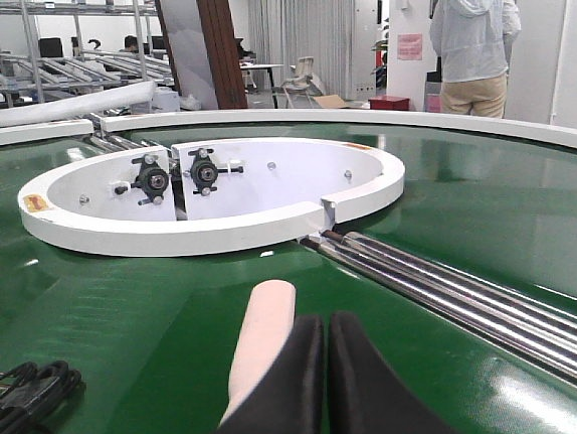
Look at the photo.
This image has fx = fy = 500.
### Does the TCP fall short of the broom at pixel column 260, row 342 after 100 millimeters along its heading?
yes

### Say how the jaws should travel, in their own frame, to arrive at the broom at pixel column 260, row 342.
39 millimeters left; 127 millimeters down; 189 millimeters forward

